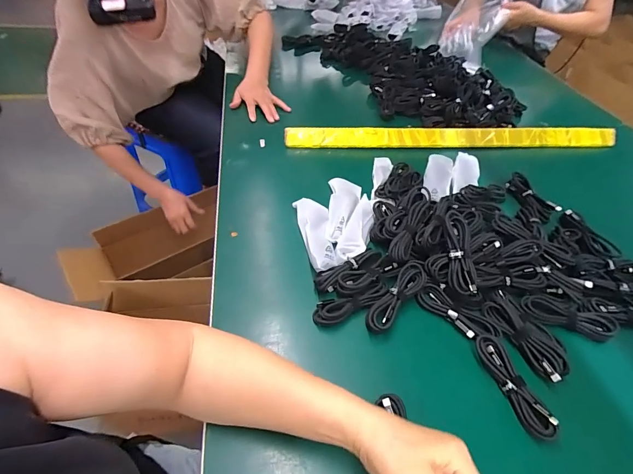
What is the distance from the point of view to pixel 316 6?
57.83 inches

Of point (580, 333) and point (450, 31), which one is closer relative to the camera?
point (580, 333)

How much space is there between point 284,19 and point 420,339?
148.3 centimetres

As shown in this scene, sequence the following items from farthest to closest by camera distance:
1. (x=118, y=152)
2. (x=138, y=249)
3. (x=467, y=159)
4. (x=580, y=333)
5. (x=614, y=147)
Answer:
(x=138, y=249) > (x=118, y=152) > (x=614, y=147) > (x=467, y=159) > (x=580, y=333)

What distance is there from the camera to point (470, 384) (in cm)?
42.5

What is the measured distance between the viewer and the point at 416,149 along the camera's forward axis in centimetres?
76.1

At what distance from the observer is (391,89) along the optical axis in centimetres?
89.6

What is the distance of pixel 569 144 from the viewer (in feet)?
2.59

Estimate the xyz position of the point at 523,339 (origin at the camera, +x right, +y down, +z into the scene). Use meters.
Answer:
(0.255, 0.126, 0.420)

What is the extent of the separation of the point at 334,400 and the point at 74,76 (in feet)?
3.07

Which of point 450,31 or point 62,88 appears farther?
point 450,31

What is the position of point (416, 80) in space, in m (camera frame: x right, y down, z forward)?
(0.260, -0.408, 0.886)

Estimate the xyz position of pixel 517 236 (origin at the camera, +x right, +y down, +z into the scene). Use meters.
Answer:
(0.297, 0.000, 0.504)

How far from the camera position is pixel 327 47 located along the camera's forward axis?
118.1 cm

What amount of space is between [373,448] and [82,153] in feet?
8.39

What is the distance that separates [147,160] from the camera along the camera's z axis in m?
1.47

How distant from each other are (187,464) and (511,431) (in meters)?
0.41

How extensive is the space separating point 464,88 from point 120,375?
2.993 ft

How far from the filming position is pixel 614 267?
51.3 centimetres

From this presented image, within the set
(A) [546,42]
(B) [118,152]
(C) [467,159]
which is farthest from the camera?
(A) [546,42]

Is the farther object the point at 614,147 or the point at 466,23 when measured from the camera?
the point at 466,23

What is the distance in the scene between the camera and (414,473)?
0.25 meters

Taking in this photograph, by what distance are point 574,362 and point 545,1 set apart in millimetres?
1337
